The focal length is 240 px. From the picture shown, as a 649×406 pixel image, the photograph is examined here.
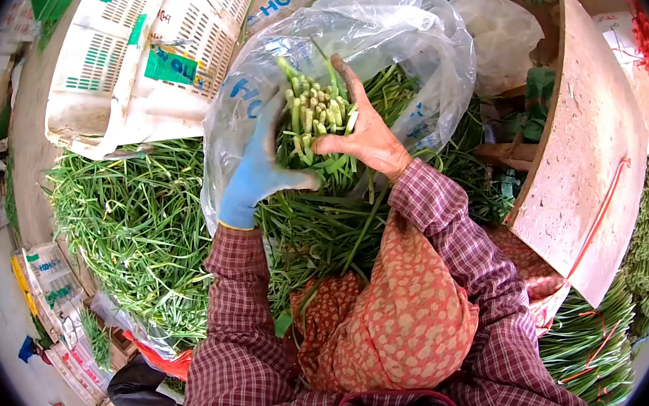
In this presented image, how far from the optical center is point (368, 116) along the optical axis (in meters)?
0.269

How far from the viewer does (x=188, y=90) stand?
404 millimetres

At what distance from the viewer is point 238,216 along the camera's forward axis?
0.988 feet

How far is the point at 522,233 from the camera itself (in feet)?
0.601

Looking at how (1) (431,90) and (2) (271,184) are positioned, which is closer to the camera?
(2) (271,184)

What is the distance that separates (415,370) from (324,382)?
20.3cm

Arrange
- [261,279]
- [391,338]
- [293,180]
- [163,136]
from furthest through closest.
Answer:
[163,136]
[261,279]
[293,180]
[391,338]

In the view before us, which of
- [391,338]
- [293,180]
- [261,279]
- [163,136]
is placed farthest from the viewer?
[163,136]

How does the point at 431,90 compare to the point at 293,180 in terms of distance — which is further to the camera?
the point at 431,90

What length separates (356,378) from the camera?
224 millimetres

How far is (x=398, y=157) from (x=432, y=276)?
0.465 ft

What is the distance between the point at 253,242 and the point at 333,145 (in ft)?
0.570

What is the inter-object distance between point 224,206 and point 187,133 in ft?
0.986

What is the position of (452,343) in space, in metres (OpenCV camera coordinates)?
(0.104, 0.116, 0.151)

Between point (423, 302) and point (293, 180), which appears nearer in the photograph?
point (423, 302)

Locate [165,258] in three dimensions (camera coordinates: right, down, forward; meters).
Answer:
(-0.374, 0.134, 0.466)

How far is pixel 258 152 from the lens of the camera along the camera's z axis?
275 mm

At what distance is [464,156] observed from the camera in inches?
19.24

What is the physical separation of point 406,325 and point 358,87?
0.848ft

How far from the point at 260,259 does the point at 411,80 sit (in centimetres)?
45.9

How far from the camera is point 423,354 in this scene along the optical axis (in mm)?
153

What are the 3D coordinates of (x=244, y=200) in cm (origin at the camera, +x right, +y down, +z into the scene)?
(-10.2, -0.2, 29.5)

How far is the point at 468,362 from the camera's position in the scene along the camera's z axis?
0.684ft
